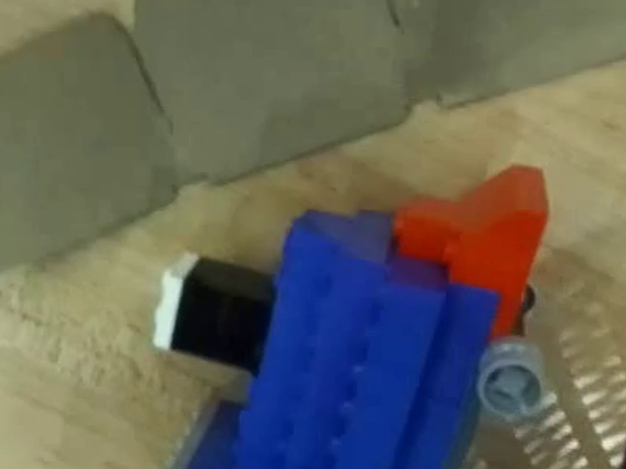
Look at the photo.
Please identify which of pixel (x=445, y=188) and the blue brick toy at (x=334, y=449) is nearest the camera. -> The blue brick toy at (x=334, y=449) is nearer the lens.
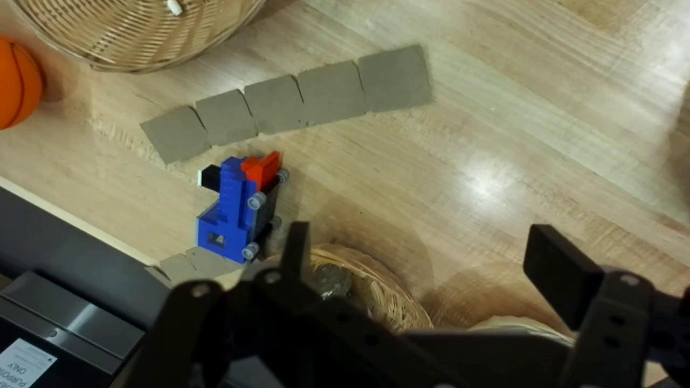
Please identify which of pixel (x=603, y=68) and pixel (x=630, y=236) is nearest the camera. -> Pixel (x=603, y=68) is nearer the lens.
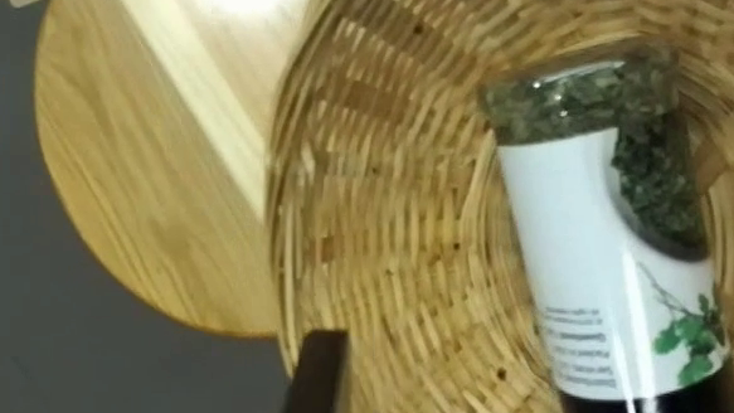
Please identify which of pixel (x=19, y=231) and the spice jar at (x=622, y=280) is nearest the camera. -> The spice jar at (x=622, y=280) is nearer the lens.
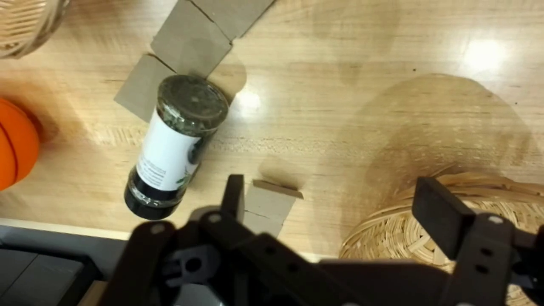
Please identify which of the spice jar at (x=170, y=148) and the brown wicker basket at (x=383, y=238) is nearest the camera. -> The spice jar is nearer the lens.
